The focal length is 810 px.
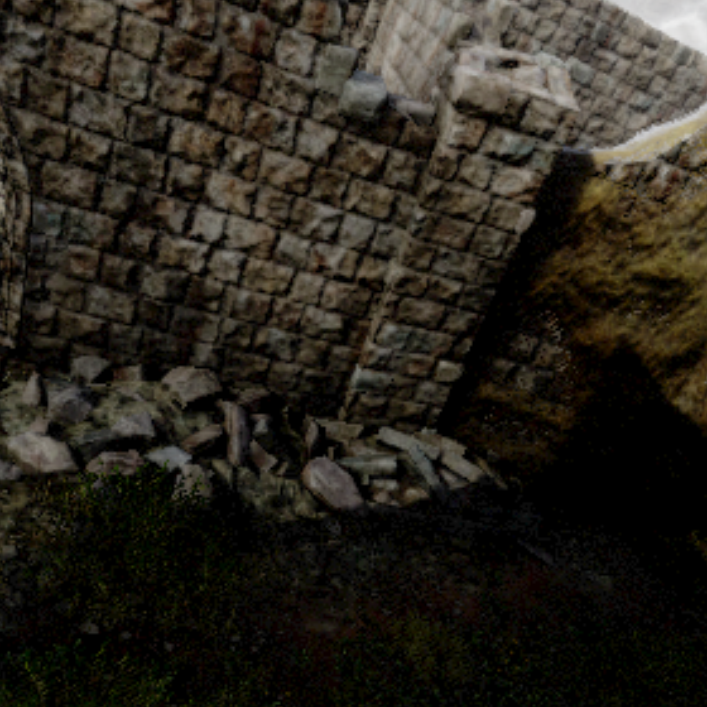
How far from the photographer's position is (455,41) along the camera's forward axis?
38.6 feet

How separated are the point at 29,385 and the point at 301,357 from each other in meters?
3.25

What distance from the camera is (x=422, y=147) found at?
9699mm

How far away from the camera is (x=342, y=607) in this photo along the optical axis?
322 inches

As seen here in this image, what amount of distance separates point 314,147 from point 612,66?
12005 mm

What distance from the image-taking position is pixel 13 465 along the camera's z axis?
8703 mm

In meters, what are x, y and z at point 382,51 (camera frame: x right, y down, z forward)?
(0.65, -5.59, 16.90)

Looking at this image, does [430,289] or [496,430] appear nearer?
[430,289]

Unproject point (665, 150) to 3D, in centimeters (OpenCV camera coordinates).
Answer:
(373, -233, 992)

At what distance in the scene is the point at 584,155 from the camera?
994cm

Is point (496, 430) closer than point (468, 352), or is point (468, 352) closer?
point (468, 352)

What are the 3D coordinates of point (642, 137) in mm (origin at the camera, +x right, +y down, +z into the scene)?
(3556, -2541, 10231)

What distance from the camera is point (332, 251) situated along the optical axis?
10161 mm

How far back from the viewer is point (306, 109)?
9469 mm

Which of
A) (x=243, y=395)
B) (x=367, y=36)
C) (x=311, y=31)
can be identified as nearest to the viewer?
(x=311, y=31)

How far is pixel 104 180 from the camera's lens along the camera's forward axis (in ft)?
31.7

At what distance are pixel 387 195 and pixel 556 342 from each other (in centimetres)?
305

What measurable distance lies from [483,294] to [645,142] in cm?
260

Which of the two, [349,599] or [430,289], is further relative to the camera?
[430,289]

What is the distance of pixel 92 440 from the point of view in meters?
8.84

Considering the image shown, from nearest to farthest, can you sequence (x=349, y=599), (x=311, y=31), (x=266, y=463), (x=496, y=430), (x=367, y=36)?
(x=349, y=599) < (x=311, y=31) < (x=266, y=463) < (x=496, y=430) < (x=367, y=36)

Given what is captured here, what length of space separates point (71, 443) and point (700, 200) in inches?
315

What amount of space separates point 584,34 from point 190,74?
12.3 meters
